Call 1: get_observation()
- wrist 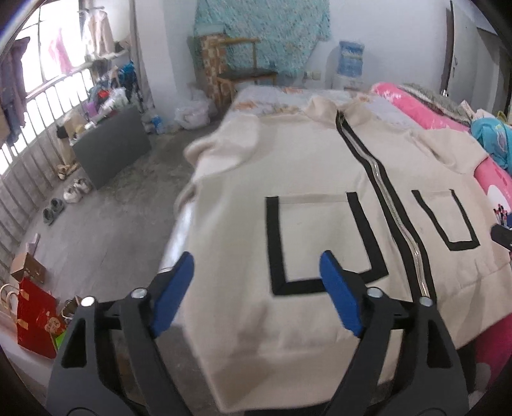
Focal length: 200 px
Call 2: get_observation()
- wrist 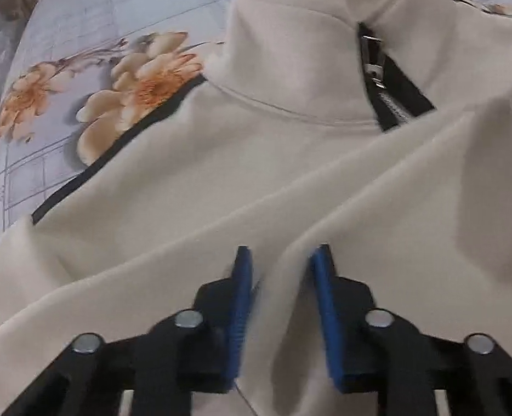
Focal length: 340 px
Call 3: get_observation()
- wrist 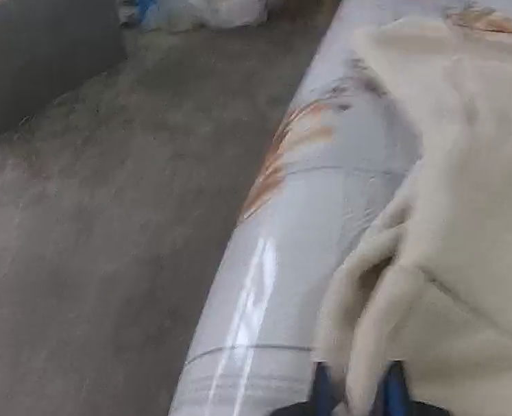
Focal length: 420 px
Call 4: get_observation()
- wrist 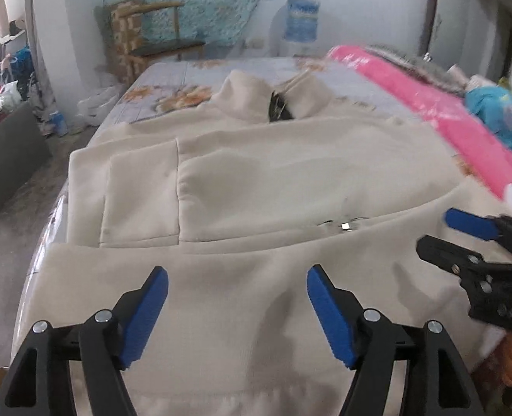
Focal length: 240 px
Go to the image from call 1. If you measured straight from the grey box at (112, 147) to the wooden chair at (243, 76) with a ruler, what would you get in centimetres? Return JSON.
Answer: {"result_cm": 106.2}
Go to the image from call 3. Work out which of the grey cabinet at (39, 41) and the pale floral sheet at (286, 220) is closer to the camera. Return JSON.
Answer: {"result": "pale floral sheet"}
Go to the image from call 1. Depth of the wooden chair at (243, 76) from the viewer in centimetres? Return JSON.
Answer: {"result_cm": 121.6}
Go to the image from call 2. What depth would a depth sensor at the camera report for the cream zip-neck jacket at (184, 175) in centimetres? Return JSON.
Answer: {"result_cm": 15.2}
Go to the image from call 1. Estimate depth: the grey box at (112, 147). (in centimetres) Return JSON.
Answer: {"result_cm": 104.2}
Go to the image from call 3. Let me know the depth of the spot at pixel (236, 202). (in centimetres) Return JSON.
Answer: {"result_cm": 89.0}
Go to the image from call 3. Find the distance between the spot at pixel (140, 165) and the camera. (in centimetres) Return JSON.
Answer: {"result_cm": 99.4}
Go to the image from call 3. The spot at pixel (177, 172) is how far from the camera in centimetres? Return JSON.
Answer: {"result_cm": 96.5}
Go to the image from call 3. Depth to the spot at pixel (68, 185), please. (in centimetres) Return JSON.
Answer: {"result_cm": 97.2}
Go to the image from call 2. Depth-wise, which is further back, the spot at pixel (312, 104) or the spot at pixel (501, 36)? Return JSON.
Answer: {"result": "spot at pixel (501, 36)"}
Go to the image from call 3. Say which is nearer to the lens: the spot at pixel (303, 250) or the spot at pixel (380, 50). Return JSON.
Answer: {"result": "spot at pixel (303, 250)"}
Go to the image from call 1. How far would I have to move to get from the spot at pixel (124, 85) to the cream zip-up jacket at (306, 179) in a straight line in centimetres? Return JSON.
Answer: {"result_cm": 199.6}
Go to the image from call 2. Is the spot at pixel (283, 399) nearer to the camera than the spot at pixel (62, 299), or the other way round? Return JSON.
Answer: {"result": "spot at pixel (283, 399)"}
